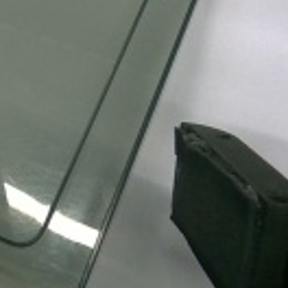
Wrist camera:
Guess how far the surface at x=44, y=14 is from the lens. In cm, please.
14.1 centimetres
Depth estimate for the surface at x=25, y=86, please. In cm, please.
13.4 centimetres
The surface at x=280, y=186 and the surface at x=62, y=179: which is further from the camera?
The surface at x=62, y=179
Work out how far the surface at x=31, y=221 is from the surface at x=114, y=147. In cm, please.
3.0 centimetres
